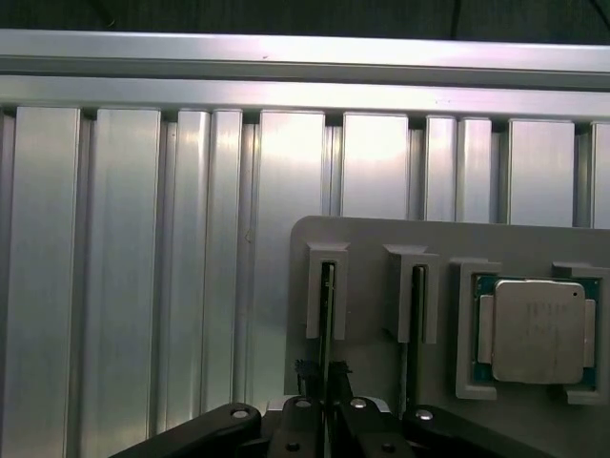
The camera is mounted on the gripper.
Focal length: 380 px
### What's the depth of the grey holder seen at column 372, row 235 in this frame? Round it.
approx. 0.17 meters

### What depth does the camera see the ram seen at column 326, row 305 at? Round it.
approx. 0.15 meters

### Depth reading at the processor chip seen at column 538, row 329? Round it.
approx. 0.15 meters

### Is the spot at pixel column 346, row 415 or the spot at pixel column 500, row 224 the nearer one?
the spot at pixel column 346, row 415

